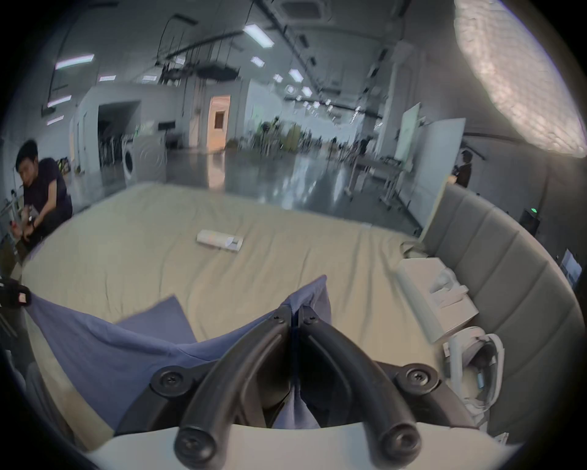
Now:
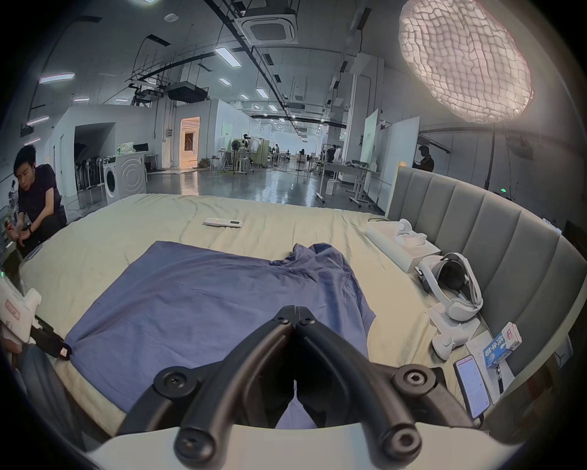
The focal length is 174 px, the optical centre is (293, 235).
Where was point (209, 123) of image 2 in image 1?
[240, 104]
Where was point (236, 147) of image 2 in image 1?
[266, 129]
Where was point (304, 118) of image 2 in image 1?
[338, 105]
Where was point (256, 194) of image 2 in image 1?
[284, 180]
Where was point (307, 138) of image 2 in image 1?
[340, 126]
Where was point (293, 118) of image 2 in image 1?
[328, 104]
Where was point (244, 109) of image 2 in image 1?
[276, 91]
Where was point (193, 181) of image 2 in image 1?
[221, 161]
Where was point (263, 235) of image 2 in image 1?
[263, 267]
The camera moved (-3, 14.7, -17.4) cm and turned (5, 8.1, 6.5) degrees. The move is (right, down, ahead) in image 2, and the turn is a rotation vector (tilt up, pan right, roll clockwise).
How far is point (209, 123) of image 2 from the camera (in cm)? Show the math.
Match in image 1: (240, 104)
Lens distortion: too large to triangulate
Estimated depth ≈ 551.0 cm
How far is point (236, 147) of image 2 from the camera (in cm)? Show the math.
Match in image 1: (266, 129)
Lens distortion: too large to triangulate
Estimated depth ≈ 597.6 cm
